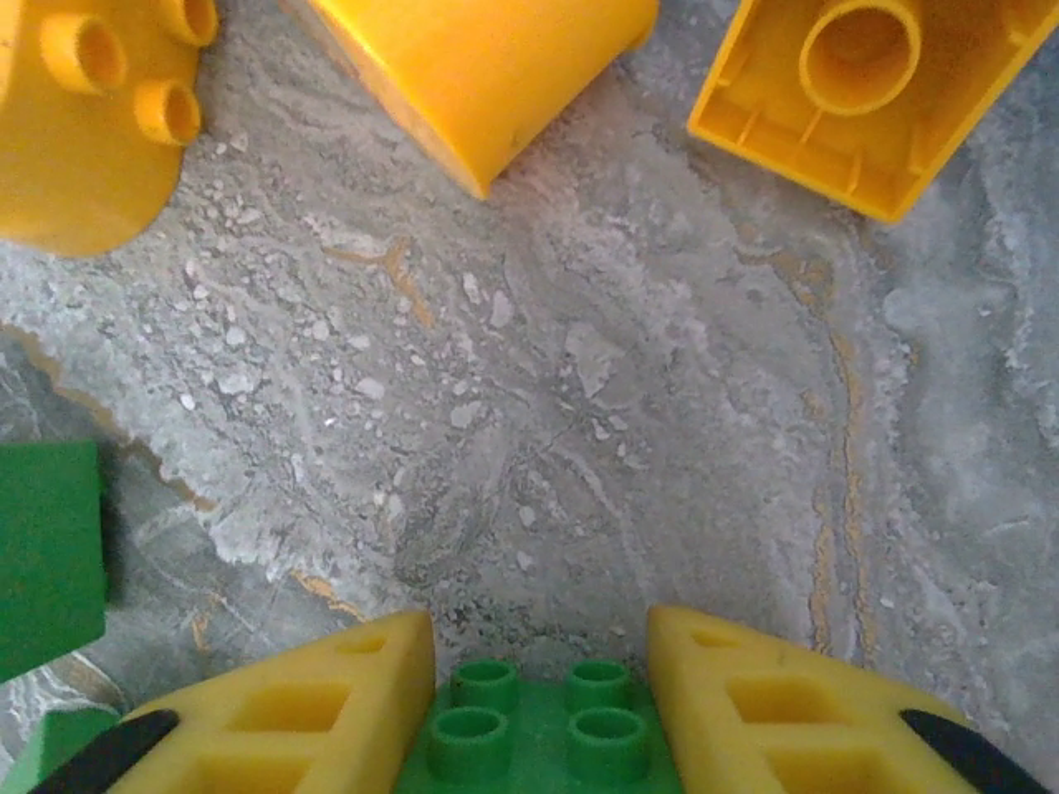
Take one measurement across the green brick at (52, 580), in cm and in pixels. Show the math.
True size ≈ 3.1 cm
Edge pixels: (52, 444), (52, 659)
Apparent size = 659 - 444 = 215 px
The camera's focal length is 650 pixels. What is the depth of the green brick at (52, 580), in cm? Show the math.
Depth = focal length * true size / apparent size = 650 * 3.1 / 215 = 9.4 cm
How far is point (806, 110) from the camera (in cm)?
8.4
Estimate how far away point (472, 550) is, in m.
0.10
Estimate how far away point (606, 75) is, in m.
0.10
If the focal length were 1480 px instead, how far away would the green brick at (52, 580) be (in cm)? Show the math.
Depth = focal length * true size / apparent size = 1480 * 3.1 / 215 = 21.3 cm
